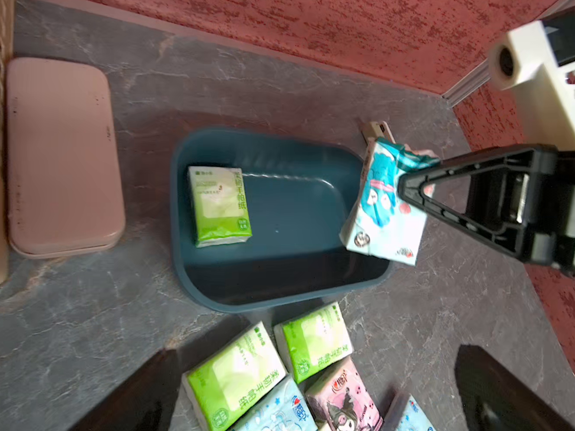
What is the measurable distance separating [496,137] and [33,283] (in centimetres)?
87.9

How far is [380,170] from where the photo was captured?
0.598 ft

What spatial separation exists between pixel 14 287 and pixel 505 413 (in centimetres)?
30.5

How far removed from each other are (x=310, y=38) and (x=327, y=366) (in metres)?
0.475

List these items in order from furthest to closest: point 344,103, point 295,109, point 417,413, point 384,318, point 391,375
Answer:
point 344,103 > point 295,109 > point 384,318 > point 391,375 > point 417,413

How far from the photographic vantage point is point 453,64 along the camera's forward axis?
0.652 metres

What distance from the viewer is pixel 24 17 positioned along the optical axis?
0.309 m

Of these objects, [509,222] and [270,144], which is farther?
[270,144]

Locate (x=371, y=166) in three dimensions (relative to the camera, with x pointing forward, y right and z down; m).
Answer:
(0.182, 0.055, -0.030)

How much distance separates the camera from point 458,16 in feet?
1.695

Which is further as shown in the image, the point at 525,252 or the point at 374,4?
the point at 374,4

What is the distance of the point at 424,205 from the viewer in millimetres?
185

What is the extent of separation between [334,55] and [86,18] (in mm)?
382

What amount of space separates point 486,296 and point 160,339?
1.751ft

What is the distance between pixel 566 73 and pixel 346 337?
0.281m

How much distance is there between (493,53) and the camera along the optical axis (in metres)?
0.185

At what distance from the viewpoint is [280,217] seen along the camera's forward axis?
14.16 inches

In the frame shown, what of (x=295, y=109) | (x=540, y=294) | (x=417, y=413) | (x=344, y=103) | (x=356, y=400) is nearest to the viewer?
(x=356, y=400)

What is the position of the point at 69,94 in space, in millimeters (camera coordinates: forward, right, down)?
(274, -189, -100)

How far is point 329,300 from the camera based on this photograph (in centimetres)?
35.6

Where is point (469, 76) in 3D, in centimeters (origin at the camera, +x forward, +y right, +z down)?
(69.9, 47.8, -34.0)

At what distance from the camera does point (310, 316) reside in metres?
0.308
